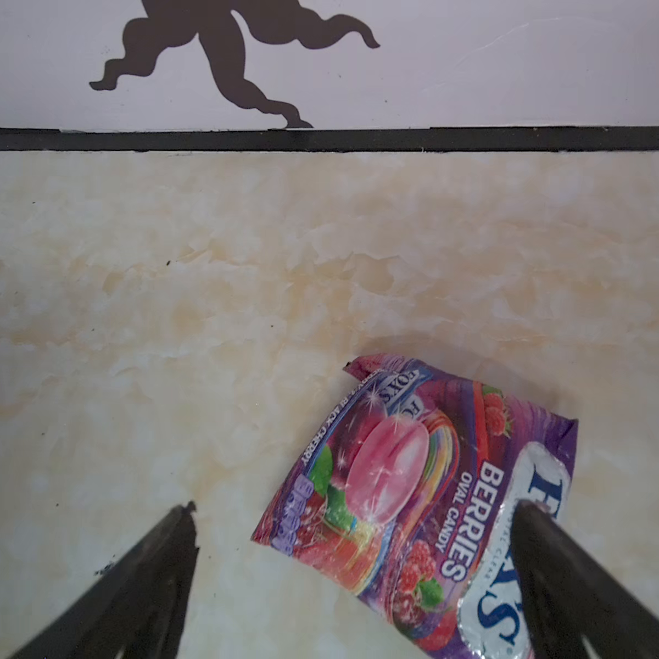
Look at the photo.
What's the depth to the purple snack pouch?
1) 0.386 m
2) 0.180 m
2
The purple snack pouch sits on which side of the fingers, left or right?
1) left
2) right
2
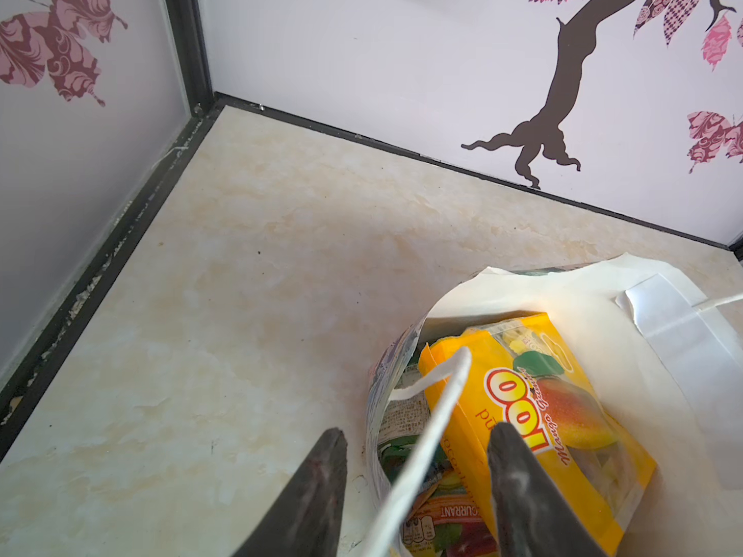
What's the depth to the yellow snack pouch located at column 528, row 387?
1) 0.054 m
2) 0.213 m
3) 0.107 m
4) 0.421 m
2
The yellow snack pouch located at column 528, row 387 sits on which side of the fingers, left or right?
1) left
2) right
2
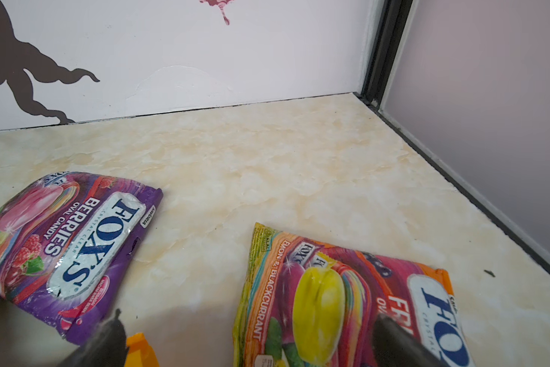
What's the depth to the purple pouch?
1) 0.201 m
2) 0.132 m
1
The purple pouch sits on which side of the fingers, left or right?
1) right
2) left
2
